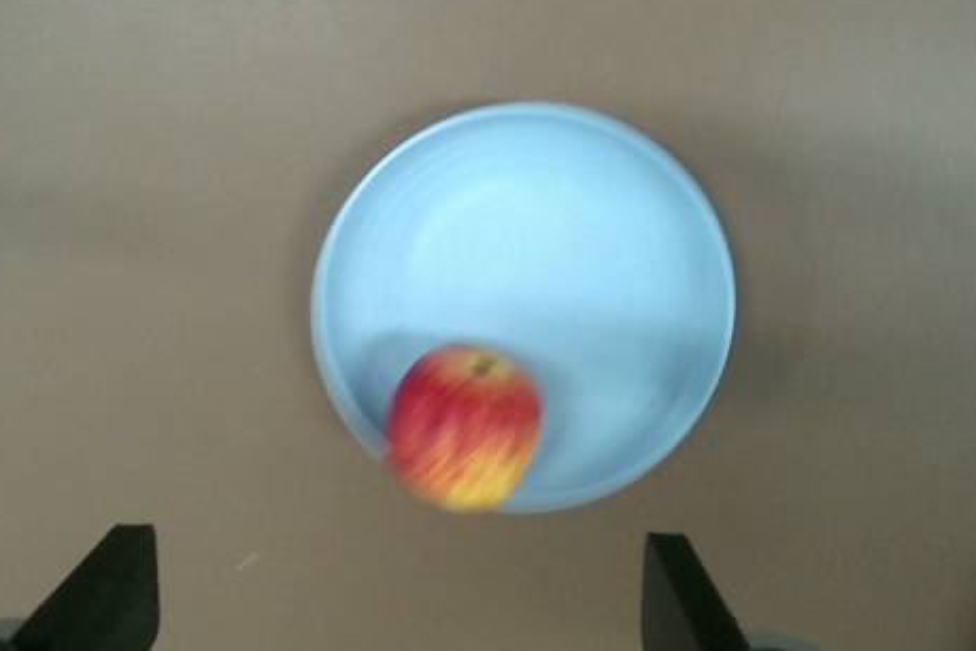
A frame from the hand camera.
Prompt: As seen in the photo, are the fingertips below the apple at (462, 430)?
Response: yes

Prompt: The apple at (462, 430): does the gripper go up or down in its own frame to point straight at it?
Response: down

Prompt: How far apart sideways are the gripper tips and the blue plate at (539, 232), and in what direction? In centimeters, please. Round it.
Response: 5 cm to the right

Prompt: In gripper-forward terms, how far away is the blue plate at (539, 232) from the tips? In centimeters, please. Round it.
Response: 25 cm

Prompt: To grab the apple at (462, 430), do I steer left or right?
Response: right

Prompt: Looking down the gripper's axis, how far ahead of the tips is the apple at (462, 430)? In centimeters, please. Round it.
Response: 20 cm

